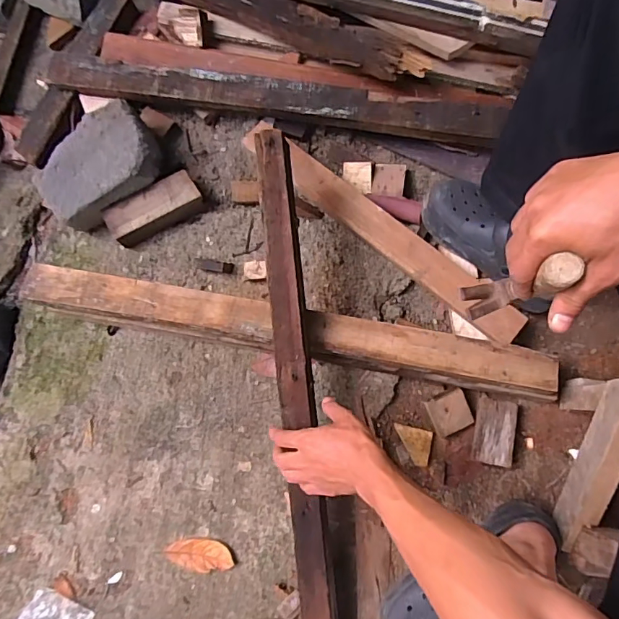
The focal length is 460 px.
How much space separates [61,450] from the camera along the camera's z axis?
76.2 cm

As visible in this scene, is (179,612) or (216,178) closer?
(179,612)

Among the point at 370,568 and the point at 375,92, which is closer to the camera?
the point at 370,568

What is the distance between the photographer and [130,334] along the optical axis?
31.17 inches

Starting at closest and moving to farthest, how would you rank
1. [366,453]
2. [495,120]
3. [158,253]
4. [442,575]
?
[442,575] → [366,453] → [495,120] → [158,253]

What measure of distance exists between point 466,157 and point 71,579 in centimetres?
91.2

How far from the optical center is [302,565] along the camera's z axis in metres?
0.61

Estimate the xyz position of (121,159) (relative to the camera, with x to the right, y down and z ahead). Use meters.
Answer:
(-0.292, -0.239, 0.763)

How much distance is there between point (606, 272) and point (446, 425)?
46.1cm

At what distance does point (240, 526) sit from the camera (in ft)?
2.31

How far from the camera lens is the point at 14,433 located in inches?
30.60

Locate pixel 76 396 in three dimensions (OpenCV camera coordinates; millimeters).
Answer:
(-363, 136, 779)

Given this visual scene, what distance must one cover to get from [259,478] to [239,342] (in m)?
0.21

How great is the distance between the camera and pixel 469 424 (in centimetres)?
69.7

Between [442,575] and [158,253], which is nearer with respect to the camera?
[442,575]

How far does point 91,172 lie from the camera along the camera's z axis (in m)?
0.77

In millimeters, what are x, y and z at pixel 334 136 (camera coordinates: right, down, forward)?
(49, -321, 846)

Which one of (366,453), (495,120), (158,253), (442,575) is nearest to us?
(442,575)

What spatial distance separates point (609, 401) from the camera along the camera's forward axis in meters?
0.53

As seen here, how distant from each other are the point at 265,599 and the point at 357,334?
0.41 meters

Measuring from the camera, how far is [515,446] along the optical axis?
27.47 inches

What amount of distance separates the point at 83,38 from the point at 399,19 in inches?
22.83

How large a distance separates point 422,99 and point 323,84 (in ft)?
0.57
